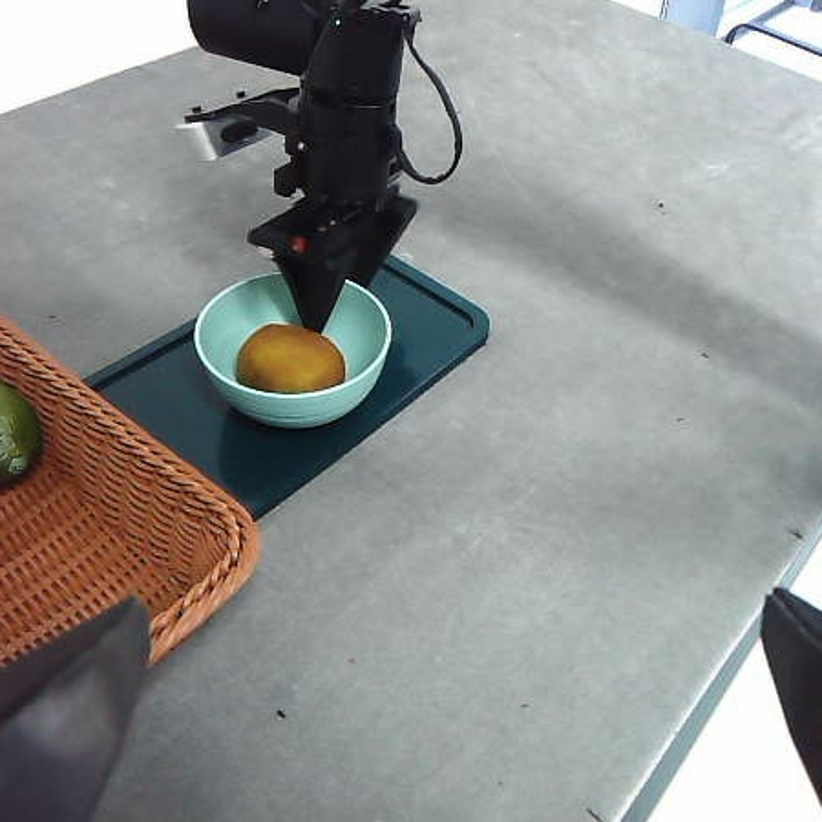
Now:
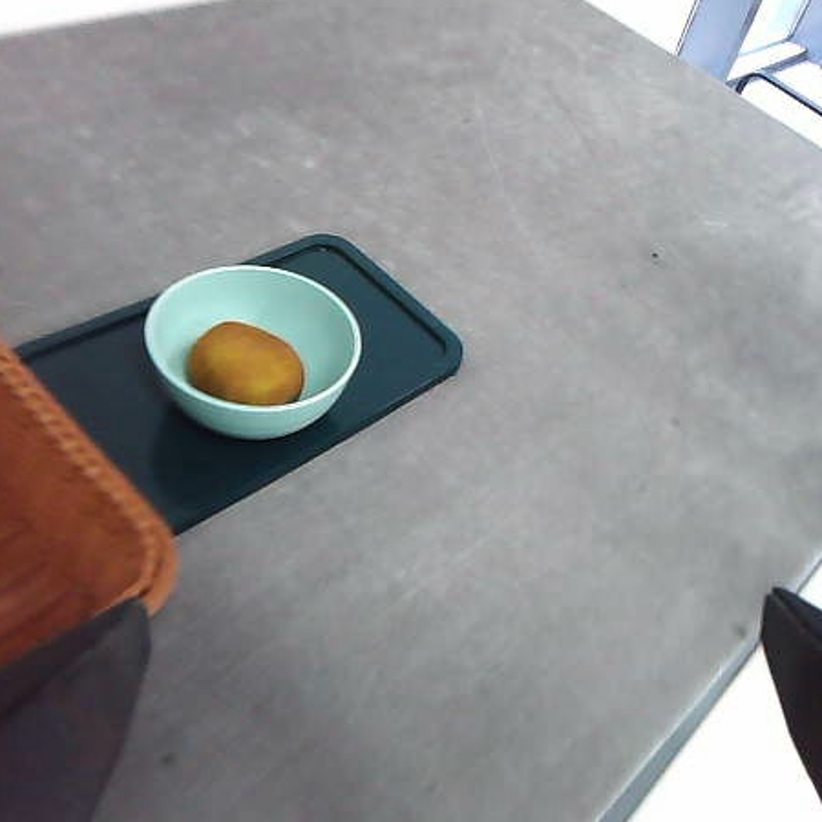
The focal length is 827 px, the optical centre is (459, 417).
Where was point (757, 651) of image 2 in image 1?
[816, 550]
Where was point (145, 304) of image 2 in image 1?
[192, 322]
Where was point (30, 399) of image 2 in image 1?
[103, 416]
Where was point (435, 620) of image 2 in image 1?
[502, 563]
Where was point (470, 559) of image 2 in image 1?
[526, 505]
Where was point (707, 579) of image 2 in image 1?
[757, 492]
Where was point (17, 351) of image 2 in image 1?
[84, 382]
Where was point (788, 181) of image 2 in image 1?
[781, 114]
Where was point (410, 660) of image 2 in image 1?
[484, 601]
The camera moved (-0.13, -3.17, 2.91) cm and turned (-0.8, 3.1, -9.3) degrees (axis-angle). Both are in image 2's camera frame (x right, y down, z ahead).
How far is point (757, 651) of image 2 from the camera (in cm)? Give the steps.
Match in image 1: (816, 550)
Lens distortion: small
Corrected for the turn = (816, 550) rotated by (0.8, -3.1, 9.3) degrees = (739, 587)
Disparity in y = 587 - 651 = -64 px
Pixels from centre = 587 - 417 = 170 px
Depth = (focal length × move down - pixels from centre × move ahead) / disparity = (827 × (-3.17) - 170 × 2.91) / (-64) = (-2621.59 - 494.7) / (-64) = -3116.29 / (-64) = 48.7 cm
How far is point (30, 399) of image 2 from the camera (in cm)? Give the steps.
Match in image 1: (103, 416)
Lens distortion: small
Corrected for the turn = (103, 416) rotated by (0.8, -3.1, 9.3) degrees = (55, 342)
Disparity in y = 342 - 399 = -57 px
Pixels from centre = 342 - 417 = -75 px
Depth = (focal length × move down - pixels from centre × move ahead) / disparity = (827 × (-3.17) - (-75) × 2.91) / (-57) = (-2621.59 - (-218.25)) / (-57) = -2403.34 / (-57) = 42.2 cm
